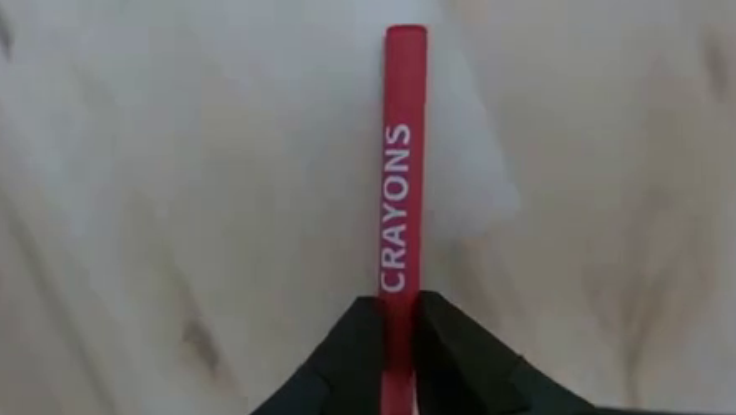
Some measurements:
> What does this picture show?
A red stick with the word CRAYONS printed on it in white sits between dark gripper fingers above a pale, streaked surface.
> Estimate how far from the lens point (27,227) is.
4.4 inches.
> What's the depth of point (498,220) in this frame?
Roughly 4.5 inches from the viewpoint.
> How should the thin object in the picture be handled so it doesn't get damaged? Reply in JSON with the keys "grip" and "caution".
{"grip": "hold it gently across its narrow sides", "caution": "avoid squeezing or bending it, as it could snap"}
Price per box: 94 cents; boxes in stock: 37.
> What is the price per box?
94 cents
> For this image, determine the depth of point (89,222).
About 4.4 inches from the camera.
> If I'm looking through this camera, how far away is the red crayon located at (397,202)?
Close to 4.0 inches.
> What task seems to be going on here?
Gripping or picking up a crayon
